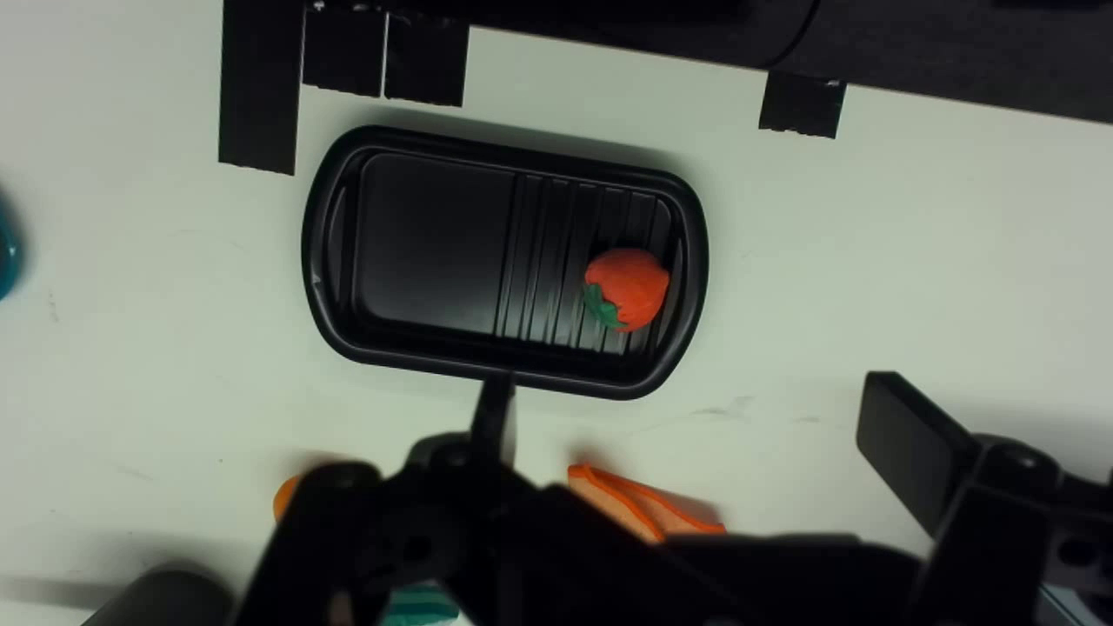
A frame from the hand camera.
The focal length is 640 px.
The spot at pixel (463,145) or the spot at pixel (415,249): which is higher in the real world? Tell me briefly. The spot at pixel (463,145) is higher.
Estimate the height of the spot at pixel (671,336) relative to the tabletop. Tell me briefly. Its height is 3.4 centimeters.
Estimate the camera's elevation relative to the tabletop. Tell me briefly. It's 42.6 centimeters up.
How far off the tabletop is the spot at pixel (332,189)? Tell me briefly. It's 2.8 centimeters up.
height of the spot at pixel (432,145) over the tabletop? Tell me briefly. It's 2.6 centimeters up.
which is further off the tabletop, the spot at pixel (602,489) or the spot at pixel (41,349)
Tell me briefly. It's the spot at pixel (602,489).
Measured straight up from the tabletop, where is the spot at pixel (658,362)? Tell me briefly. It's 3.4 centimeters up.
